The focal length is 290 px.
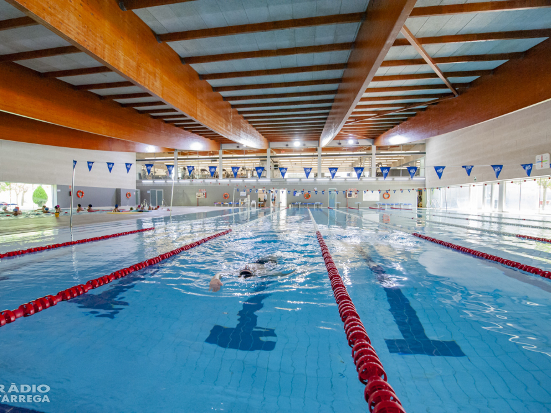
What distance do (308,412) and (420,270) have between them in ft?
9.45

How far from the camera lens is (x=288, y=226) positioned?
8223 mm

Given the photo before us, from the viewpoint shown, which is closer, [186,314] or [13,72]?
[186,314]

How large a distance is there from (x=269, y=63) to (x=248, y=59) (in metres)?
0.47

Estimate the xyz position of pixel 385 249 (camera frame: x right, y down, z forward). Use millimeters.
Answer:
(1868, 741, 4944)

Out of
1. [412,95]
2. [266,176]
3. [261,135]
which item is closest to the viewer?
[412,95]

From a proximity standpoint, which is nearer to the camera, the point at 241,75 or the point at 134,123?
the point at 241,75

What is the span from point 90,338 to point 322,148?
65.7 ft

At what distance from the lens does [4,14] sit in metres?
4.06

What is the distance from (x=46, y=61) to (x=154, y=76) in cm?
235

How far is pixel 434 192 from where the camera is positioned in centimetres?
2057

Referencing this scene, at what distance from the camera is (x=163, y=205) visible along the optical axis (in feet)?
75.9

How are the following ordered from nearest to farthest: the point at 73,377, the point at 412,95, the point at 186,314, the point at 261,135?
the point at 73,377
the point at 186,314
the point at 412,95
the point at 261,135

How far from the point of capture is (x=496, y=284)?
3.12 metres

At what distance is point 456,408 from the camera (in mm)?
1360

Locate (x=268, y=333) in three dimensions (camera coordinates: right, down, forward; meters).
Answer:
(-0.05, 0.91, 2.06)

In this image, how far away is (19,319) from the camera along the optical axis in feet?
7.25

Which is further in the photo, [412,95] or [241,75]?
[412,95]

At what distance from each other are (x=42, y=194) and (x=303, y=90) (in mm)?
15266

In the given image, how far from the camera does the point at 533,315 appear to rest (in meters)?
2.32

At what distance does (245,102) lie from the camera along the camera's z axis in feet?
26.6

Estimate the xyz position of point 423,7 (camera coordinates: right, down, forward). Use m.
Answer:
(2.08, -2.80, 4.10)

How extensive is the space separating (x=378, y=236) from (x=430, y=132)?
4.19m
